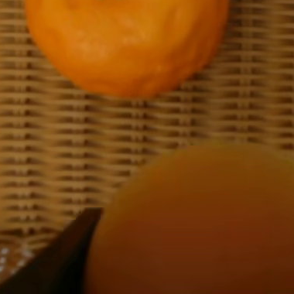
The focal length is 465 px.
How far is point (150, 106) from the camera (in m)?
0.21
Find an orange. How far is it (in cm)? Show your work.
Position in the image: (128, 5)
Opposite edges: (25, 10), (227, 10)
Apparent span = 227 - 25 = 202 px
Actual span ≈ 7.0 cm
Depth = focal length · actual span / apparent span = 465 · 7.0 / 202 = 16.1 cm
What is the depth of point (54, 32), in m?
0.16
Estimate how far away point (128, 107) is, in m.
0.21
